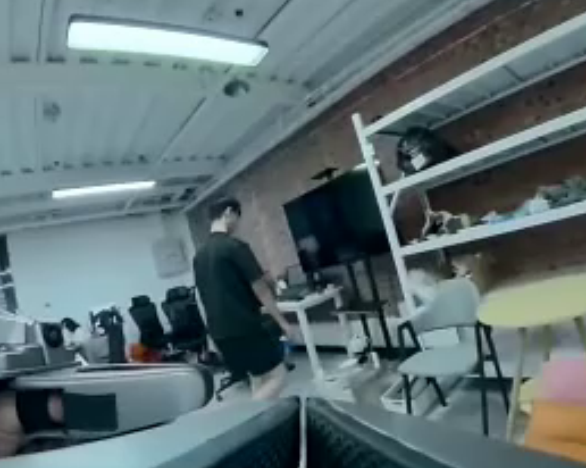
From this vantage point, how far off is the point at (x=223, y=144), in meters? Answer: 4.476m.
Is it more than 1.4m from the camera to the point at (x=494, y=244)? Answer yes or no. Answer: Yes.
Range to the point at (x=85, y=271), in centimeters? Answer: 495.9cm.
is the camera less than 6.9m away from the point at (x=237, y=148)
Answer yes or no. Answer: Yes.
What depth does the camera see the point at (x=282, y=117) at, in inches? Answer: 146.7in.
